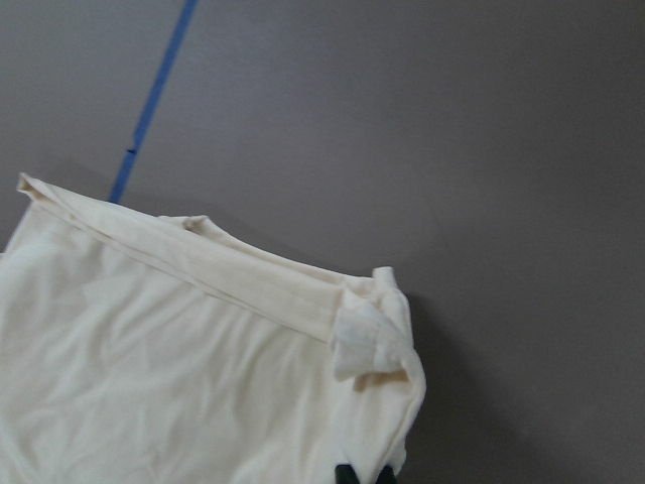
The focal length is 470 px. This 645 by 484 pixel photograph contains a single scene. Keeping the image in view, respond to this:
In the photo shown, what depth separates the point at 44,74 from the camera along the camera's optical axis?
376 mm

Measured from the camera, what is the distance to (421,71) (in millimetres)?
293

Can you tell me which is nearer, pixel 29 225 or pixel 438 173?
pixel 438 173

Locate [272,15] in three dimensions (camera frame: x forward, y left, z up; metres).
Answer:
(0.324, 0.036, 0.157)

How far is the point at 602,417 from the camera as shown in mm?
249

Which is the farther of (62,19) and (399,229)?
(62,19)

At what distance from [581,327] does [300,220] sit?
0.574ft

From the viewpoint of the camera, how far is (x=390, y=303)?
9.99 inches

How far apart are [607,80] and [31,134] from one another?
0.411 metres

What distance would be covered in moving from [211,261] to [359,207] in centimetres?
10.1

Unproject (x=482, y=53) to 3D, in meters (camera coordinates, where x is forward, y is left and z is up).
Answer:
(0.284, -0.096, 0.114)

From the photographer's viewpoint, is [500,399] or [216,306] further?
[216,306]

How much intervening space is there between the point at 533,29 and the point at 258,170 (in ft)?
0.625

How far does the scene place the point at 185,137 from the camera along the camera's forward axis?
334mm

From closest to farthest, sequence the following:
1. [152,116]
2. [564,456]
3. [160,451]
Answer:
1. [564,456]
2. [160,451]
3. [152,116]

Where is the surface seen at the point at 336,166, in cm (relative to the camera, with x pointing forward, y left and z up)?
(30.1, -0.8, 4.8)

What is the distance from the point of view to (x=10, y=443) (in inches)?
13.26

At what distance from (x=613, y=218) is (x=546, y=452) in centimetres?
13.4

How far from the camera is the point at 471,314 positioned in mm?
272

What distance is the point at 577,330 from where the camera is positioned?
0.841 ft

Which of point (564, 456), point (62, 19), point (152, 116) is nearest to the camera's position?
point (564, 456)

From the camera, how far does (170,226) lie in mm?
313

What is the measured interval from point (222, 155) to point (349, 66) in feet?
0.346
